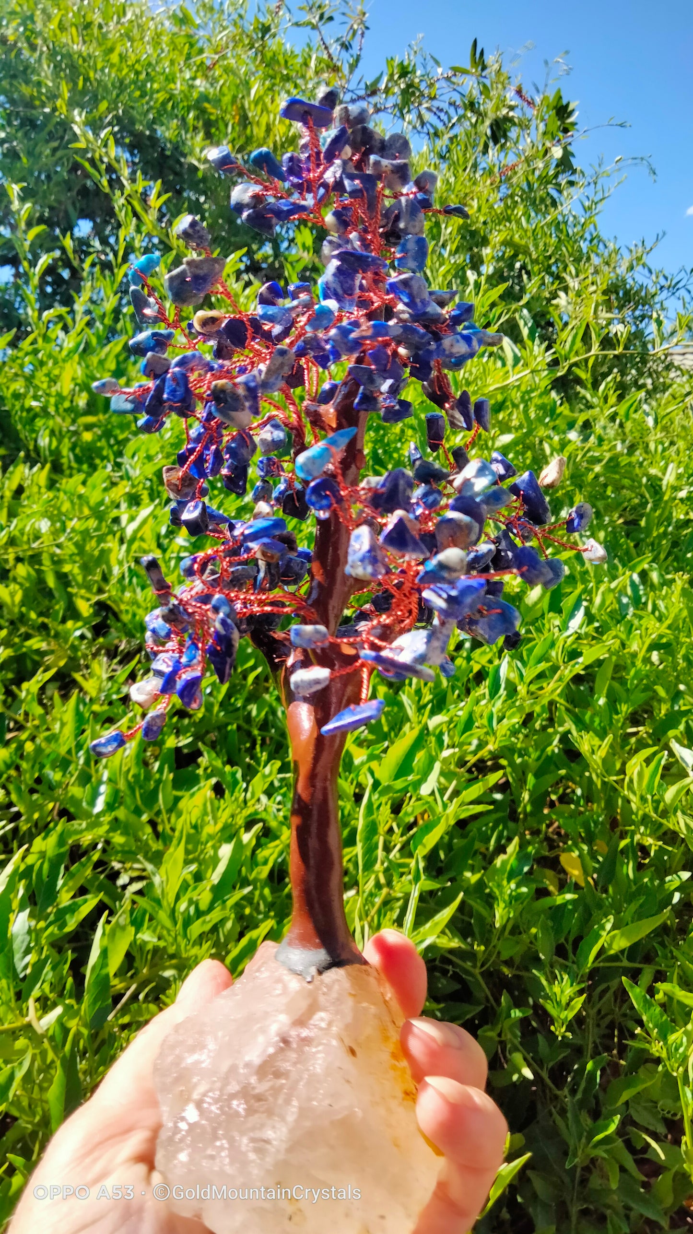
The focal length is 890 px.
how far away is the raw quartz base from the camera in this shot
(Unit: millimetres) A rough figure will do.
193 mm.
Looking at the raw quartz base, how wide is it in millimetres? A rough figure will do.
66 mm.
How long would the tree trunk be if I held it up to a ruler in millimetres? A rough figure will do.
145 mm.
